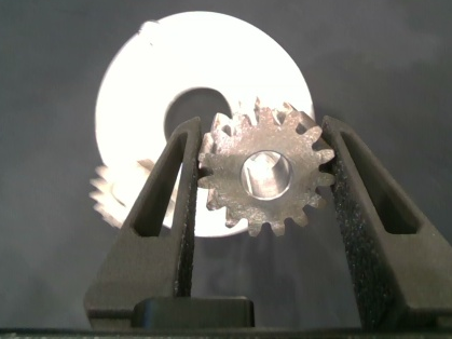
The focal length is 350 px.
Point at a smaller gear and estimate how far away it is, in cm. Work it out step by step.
Position in the image: (263, 179)
Edge pixels: (264, 223), (269, 108)
Size in pixels = √((269 − 264)² + (223 − 108)²) = 115 px
Actual size ≈ 3.6 cm
Distance from the camera = focal length × actual size / size in pixels = 350 × 3.6 / 115 = 11.0 cm
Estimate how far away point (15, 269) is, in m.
0.27
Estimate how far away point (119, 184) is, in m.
0.21
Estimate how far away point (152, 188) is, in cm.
8.9
